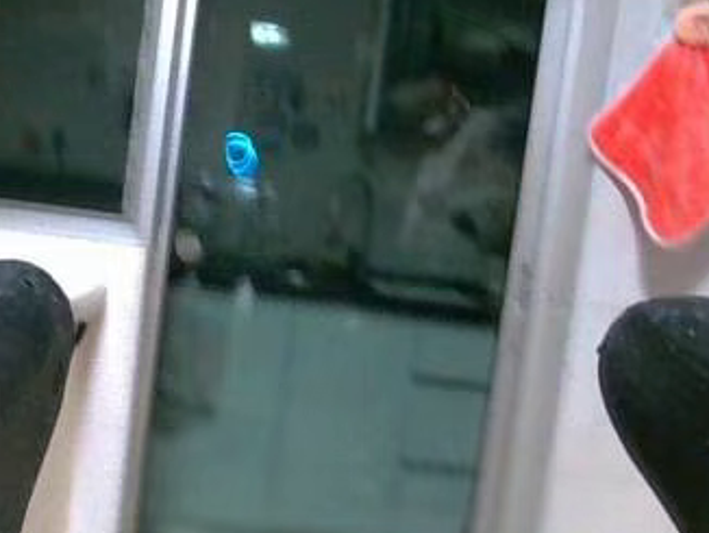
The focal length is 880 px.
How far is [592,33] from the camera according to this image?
1.198 metres

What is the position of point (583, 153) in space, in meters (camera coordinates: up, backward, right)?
(0.153, -1.204, 0.305)

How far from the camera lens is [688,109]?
1123 mm

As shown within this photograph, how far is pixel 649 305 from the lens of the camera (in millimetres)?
103

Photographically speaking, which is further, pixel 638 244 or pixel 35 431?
pixel 638 244

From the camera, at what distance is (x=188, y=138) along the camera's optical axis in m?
1.323

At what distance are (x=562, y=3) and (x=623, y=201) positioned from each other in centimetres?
29.3

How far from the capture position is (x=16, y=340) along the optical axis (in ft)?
0.275

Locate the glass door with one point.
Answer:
[322,294]

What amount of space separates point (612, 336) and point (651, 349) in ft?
0.042

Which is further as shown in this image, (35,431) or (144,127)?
(144,127)

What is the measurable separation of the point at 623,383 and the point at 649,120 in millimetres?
1110

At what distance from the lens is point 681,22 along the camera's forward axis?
1132mm

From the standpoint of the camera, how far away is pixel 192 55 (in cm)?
129.4

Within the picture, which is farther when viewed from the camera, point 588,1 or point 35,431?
point 588,1

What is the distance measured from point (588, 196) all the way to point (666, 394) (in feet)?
3.724

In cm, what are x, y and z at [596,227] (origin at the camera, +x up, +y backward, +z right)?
(5.2, -118.2, 31.5)

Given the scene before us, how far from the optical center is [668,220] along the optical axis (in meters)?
1.127
